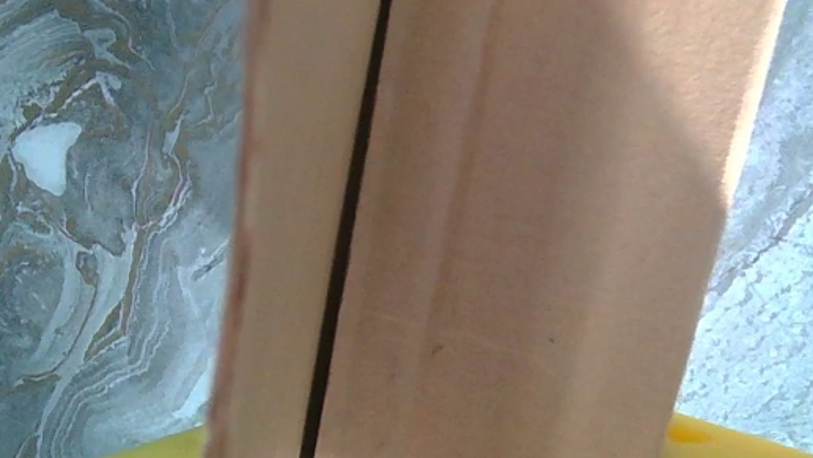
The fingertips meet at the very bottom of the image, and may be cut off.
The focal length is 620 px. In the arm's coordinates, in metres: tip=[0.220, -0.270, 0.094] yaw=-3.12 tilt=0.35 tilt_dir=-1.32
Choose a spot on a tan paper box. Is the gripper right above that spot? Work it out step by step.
Tan paper box: at (585, 3)
Where the gripper would land: (447, 441)
Gap right in the image ≈ 0.015 m
Gap up in the image ≈ 0.058 m
Image right, in the arm's axes = (cos(yaw), sin(yaw)) = (cos(-3.12), sin(-3.12)) = (-1.000, -0.022)
Image up, in the arm's axes = (-sin(yaw), cos(yaw)) = (0.022, -1.000)
Move = gap right × image right + gap up × image up = 0.015 × (-1.000, -0.022) + 0.058 × (0.022, -1.000) = (-0.014, -0.058) m
Goal = tip + move = (0.220, -0.270) + (-0.014, -0.058) = (0.206, -0.328) m
Length of the move = √((-0.014)² + (-0.058)²) = 0.060 m
Lined up (within 0.02 m)? 0.060 ≥ 0.02, so no
